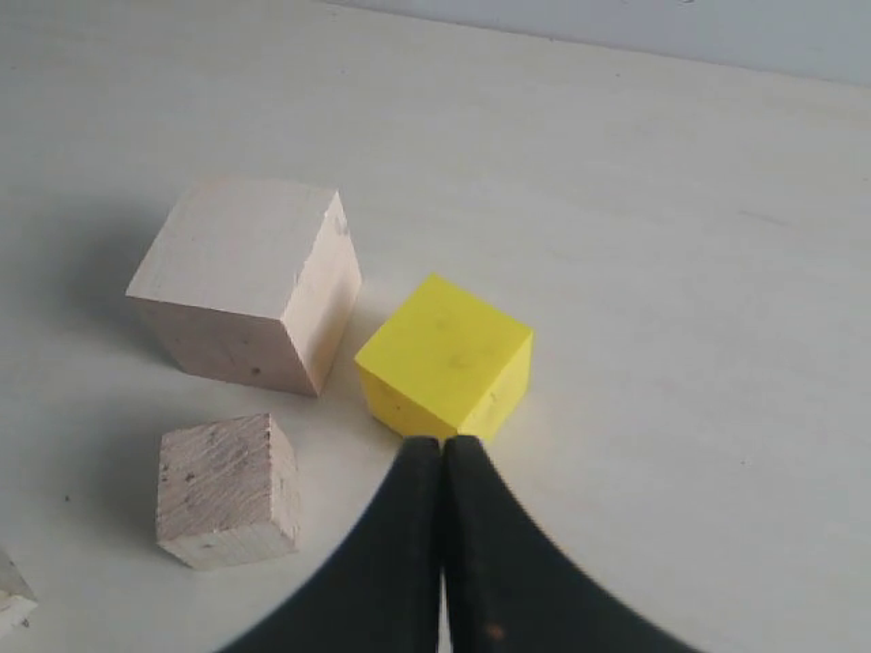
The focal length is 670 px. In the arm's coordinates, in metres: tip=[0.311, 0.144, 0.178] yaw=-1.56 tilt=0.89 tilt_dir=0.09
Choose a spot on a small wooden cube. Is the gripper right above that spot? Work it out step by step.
Small wooden cube: at (227, 497)
Going straight down, the gripper lands at: (472, 611)
Offset right in the image ~ -0.100 m
Offset up in the image ~ 0.039 m
Image right, in the arm's axes = (cos(yaw), sin(yaw)) = (cos(-1.56), sin(-1.56)) = (0.011, -1.000)
Image up, in the arm's axes = (-sin(yaw), cos(yaw)) = (1.000, 0.011)
Move = offset right * image right + offset up * image up = -0.100 * (0.011, -1.000) + 0.039 * (1.000, 0.011) = (0.038, 0.100) m
Goal = tip + move = (0.311, 0.144) + (0.038, 0.100) = (0.349, 0.244) m
Distance to move = sqrt(0.038**2 + 0.100**2) = 0.107 m
Lined up (within 0.02 m)? 0.107 >= 0.02, so no
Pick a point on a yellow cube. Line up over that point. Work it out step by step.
Yellow cube: at (442, 367)
Going straight down, the gripper lands at: (472, 611)
Offset right in the image ~ -0.010 m
Offset up in the image ~ 0.093 m
Image right, in the arm's axes = (cos(yaw), sin(yaw)) = (cos(-1.56), sin(-1.56)) = (0.011, -1.000)
Image up, in the arm's axes = (-sin(yaw), cos(yaw)) = (1.000, 0.011)
Move = offset right * image right + offset up * image up = -0.010 * (0.011, -1.000) + 0.093 * (1.000, 0.011) = (0.093, 0.011) m
Goal = tip + move = (0.311, 0.144) + (0.093, 0.011) = (0.404, 0.155) m
Distance to move = sqrt(0.093**2 + 0.011**2) = 0.094 m
Already lined up (within 0.02 m)? 0.094 >= 0.02, so no
